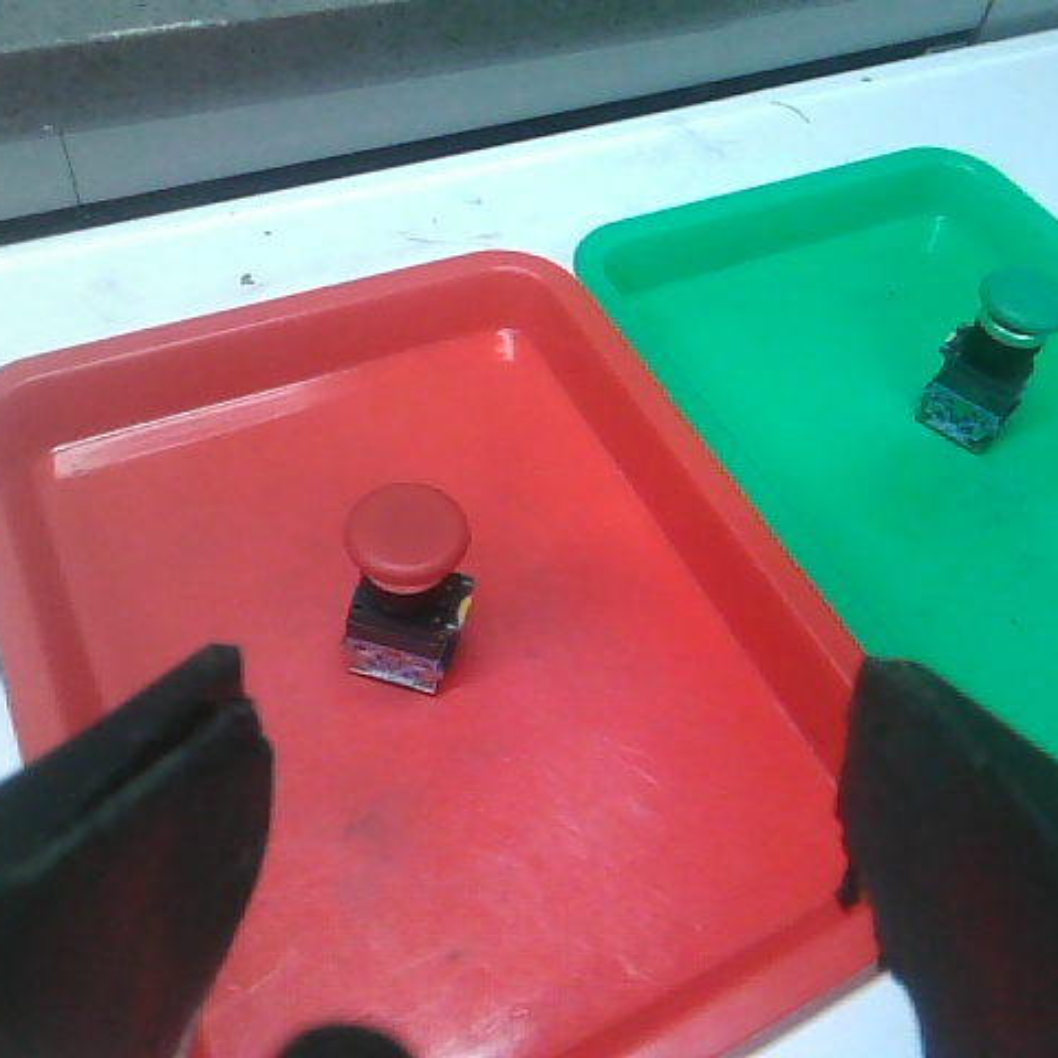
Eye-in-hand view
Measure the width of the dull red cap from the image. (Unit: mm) That'd be about 36 millimeters.
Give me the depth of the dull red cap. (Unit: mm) I'd say 330 millimeters.
